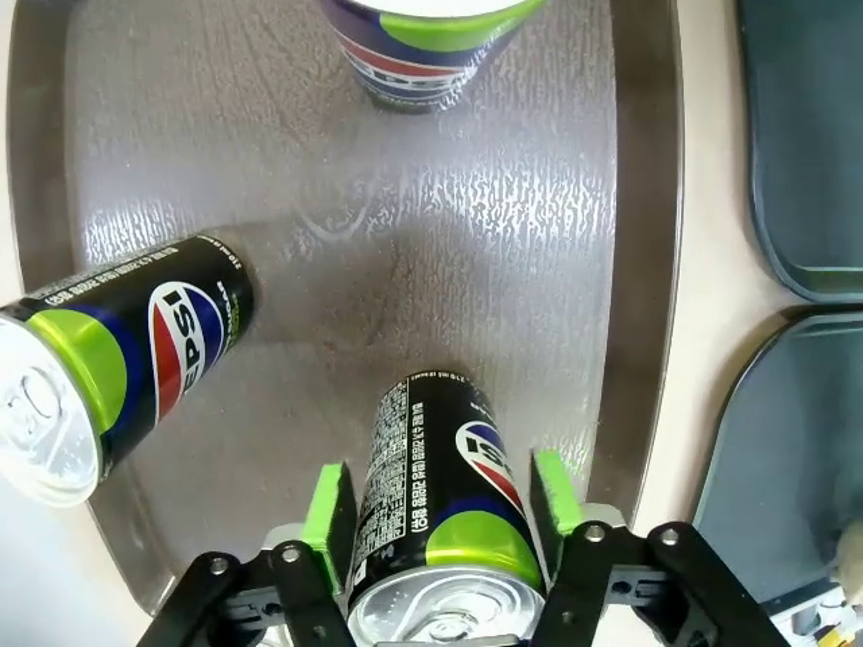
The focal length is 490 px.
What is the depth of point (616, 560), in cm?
8.9
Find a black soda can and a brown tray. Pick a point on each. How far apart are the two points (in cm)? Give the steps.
Black soda can: pixel (438, 526), depth: about 10.3 cm
Brown tray: pixel (405, 270), depth: about 19.4 cm
Offset in the image plane: about 7.2 cm
Depth offset = 19.4 - 10.3 = 9.1 cm
Distance = sqrt(offset in the image plane^2 + depth offset^2) = sqrt(7.2^2 + 9.1^2) = 11.6 cm
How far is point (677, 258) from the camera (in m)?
0.171
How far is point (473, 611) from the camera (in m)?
0.098
